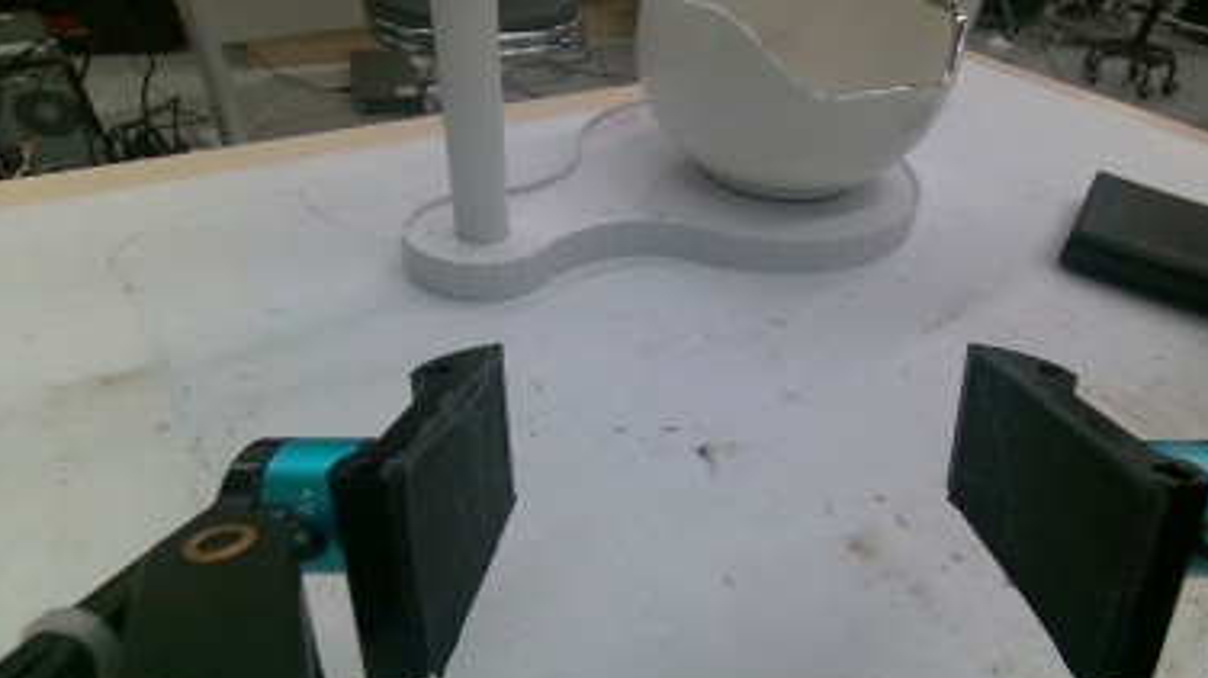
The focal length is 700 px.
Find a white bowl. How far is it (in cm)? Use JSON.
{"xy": [798, 88], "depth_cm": 25.3}
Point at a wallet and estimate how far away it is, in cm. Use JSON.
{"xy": [1171, 249], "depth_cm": 30.9}
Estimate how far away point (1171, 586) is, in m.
0.073
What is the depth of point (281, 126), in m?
1.812
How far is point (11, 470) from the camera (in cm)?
17.9
